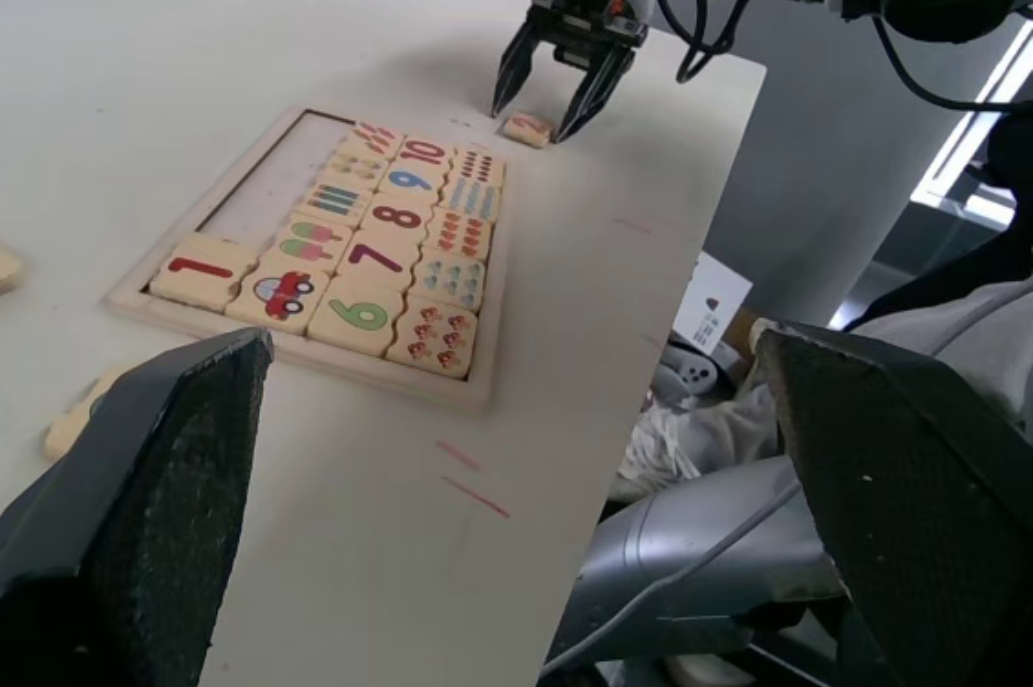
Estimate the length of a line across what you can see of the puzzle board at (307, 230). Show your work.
Physical span ≈ 12.8 cm
Endpoints: (198, 201), (503, 284)
Apparent span = √((503 - 198)² + (284 - 201)²) = 316 px
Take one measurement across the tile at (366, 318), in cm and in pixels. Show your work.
Physical span ≈ 2.6 cm
Endpoints: (320, 304), (392, 326)
Apparent span = √((392 - 320)² + (326 - 304)²) = 75 px
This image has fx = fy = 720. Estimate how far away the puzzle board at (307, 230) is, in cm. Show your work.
Depth = focal length × physical span / apparent span = 720 × 12.8 / 316 = 29.2 cm
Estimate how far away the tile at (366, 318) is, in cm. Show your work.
Depth = focal length × physical span / apparent span = 720 × 2.6 / 75 = 25.0 cm
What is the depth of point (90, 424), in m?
0.069
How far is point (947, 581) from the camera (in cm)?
6.7
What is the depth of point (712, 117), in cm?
55.7
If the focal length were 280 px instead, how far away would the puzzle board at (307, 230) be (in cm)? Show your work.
Depth = focal length × physical span / apparent span = 280 × 12.8 / 316 = 11.3 cm
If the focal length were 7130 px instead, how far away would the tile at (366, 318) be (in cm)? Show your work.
Depth = focal length × physical span / apparent span = 7130 × 2.6 / 75 = 247.2 cm
